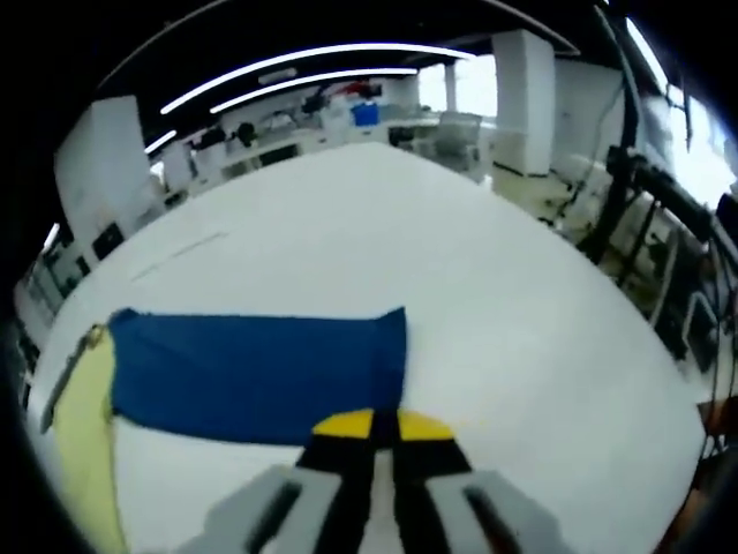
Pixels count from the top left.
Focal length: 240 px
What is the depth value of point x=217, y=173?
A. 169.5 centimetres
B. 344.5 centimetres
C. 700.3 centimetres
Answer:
A. 169.5 centimetres
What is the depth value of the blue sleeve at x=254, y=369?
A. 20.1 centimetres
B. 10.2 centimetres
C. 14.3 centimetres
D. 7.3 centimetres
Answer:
C. 14.3 centimetres
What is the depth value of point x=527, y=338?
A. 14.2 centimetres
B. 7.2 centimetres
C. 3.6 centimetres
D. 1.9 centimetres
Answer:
A. 14.2 centimetres
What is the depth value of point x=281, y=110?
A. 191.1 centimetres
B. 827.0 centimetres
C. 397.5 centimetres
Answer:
C. 397.5 centimetres
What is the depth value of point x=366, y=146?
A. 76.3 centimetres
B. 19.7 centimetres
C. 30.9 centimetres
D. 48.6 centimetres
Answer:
A. 76.3 centimetres
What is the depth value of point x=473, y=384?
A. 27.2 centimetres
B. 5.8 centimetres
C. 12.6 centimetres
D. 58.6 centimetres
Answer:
C. 12.6 centimetres
